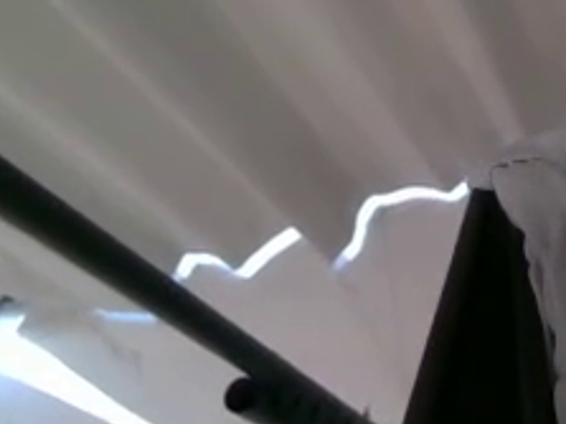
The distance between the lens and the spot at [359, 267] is one hundred forty-nine centimetres.
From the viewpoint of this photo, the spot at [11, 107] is one hundred twenty-seven centimetres away.
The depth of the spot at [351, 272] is one hundred forty-nine centimetres.
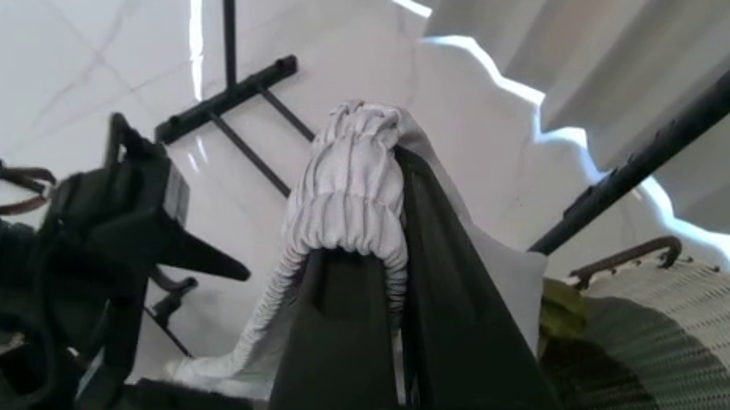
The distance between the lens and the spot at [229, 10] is ninety-seven centimetres.
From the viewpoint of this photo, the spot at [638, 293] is seventy-six centimetres away.
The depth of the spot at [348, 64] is one hundred thirty-five centimetres.
